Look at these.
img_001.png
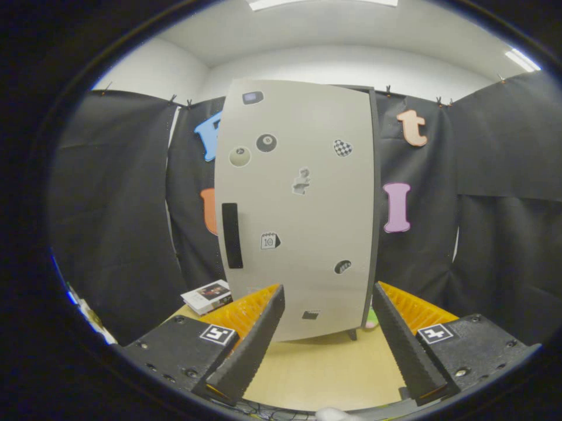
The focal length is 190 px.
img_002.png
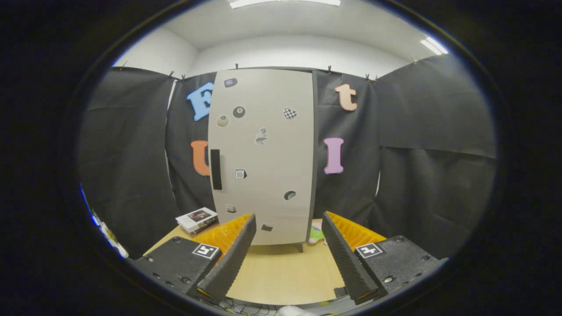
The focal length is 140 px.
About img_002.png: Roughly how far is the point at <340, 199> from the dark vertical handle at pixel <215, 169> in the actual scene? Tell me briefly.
That's roughly 0.972 m.
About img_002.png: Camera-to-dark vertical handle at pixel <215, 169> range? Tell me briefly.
Its depth is about 0.382 m.
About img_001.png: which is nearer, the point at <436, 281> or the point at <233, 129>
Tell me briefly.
The point at <233, 129>.
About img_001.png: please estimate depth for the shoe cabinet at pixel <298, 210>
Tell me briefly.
0.359 m from the camera.
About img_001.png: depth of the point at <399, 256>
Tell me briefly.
Looks like 0.865 m.
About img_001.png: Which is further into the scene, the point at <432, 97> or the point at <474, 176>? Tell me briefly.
The farther one is the point at <432, 97>.
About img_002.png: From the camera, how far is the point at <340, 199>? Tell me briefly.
The camera is 1.046 m from the point at <340, 199>.
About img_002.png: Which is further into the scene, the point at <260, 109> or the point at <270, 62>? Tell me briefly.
It's the point at <270, 62>.
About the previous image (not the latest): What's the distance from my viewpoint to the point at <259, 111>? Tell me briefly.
It's about 0.330 m away.
